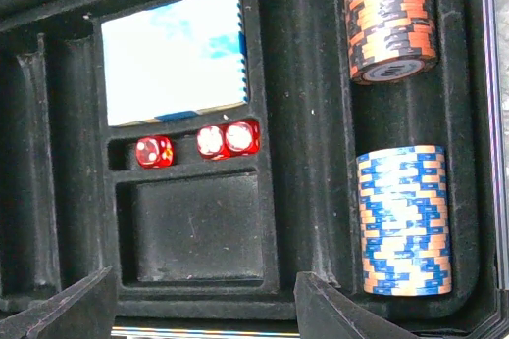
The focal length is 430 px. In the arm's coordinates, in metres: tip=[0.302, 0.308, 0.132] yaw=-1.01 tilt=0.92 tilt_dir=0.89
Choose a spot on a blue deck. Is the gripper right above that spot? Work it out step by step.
Blue deck: at (175, 57)
Spot straight below the gripper: (276, 257)
Offset right in the picture ≈ -0.058 m
Offset up in the picture ≈ 0.114 m
Picture right, in the arm's axes = (cos(yaw), sin(yaw)) = (cos(-1.01), sin(-1.01)) = (0.532, -0.847)
Picture up, in the arm's axes = (-sin(yaw), cos(yaw)) = (0.847, 0.532)
Move = offset right × picture right + offset up × picture up = -0.058 × (0.532, -0.847) + 0.114 × (0.847, 0.532) = (0.066, 0.110) m
Target = tip + move = (0.302, 0.308) + (0.066, 0.110) = (0.368, 0.418) m
Length of the move = √(0.066² + 0.110²) = 0.128 m
Lined up (within 0.02 m)? 0.128 ≥ 0.02, so no
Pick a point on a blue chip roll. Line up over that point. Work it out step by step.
Blue chip roll: at (403, 223)
Spot straight below the gripper: (276, 257)
Offset right in the picture ≈ 0.064 m
Offset up in the picture ≈ 0.019 m
Picture right, in the arm's axes = (cos(yaw), sin(yaw)) = (cos(-1.01), sin(-1.01)) = (0.532, -0.847)
Picture up, in the arm's axes = (-sin(yaw), cos(yaw)) = (0.847, 0.532)
Move = offset right × picture right + offset up × picture up = 0.064 × (0.532, -0.847) + 0.019 × (0.847, 0.532) = (0.050, -0.044) m
Target = tip + move = (0.302, 0.308) + (0.050, -0.044) = (0.352, 0.264) m
Length of the move = √(0.050² + (-0.044)²) = 0.067 m
Lined up to begin with (within 0.02 m)? 0.067 ≥ 0.02, so no
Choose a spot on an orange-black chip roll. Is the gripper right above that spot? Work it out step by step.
Orange-black chip roll: at (389, 34)
Spot straight below the gripper: (276, 257)
Offset right in the picture ≈ 0.058 m
Offset up in the picture ≈ 0.103 m
Picture right, in the arm's axes = (cos(yaw), sin(yaw)) = (cos(-1.01), sin(-1.01)) = (0.532, -0.847)
Picture up, in the arm's axes = (-sin(yaw), cos(yaw)) = (0.847, 0.532)
Move = offset right × picture right + offset up × picture up = 0.058 × (0.532, -0.847) + 0.103 × (0.847, 0.532) = (0.118, 0.006) m
Target = tip + move = (0.302, 0.308) + (0.118, 0.006) = (0.420, 0.314) m
Length of the move = √(0.118² + 0.006²) = 0.118 m
Lined up (within 0.02 m)? 0.118 ≥ 0.02, so no
